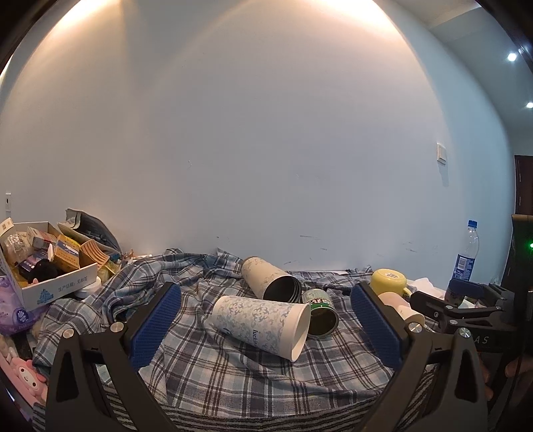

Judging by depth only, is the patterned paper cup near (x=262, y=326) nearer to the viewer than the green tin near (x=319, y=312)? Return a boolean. true
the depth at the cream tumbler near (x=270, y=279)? approx. 36.6 cm
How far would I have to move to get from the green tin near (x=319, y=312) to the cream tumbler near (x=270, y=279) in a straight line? approx. 11.2 cm
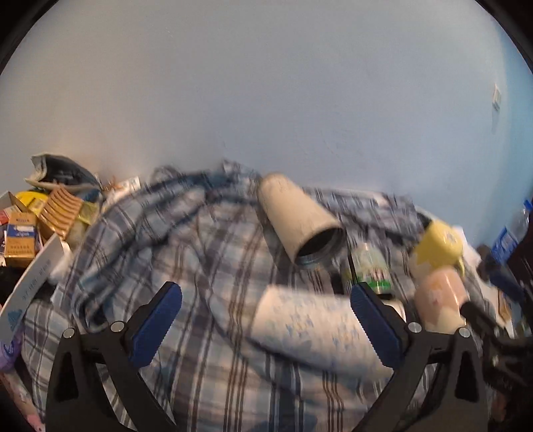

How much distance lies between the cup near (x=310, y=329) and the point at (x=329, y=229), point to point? approx. 16.6 cm
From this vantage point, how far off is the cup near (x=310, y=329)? approx. 14.8 cm
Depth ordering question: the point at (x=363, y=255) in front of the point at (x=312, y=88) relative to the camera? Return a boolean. true
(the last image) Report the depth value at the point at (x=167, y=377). approx. 14.6 cm
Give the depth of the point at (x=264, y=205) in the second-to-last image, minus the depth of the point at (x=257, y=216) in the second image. 21.3 cm
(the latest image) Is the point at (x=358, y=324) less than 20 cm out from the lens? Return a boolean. true
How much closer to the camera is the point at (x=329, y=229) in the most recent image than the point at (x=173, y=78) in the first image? 16.8 cm
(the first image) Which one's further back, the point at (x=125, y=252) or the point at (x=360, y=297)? the point at (x=125, y=252)
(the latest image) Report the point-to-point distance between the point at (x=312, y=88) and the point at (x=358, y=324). approx. 38.8 cm
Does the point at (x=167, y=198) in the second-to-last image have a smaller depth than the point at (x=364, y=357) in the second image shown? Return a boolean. false
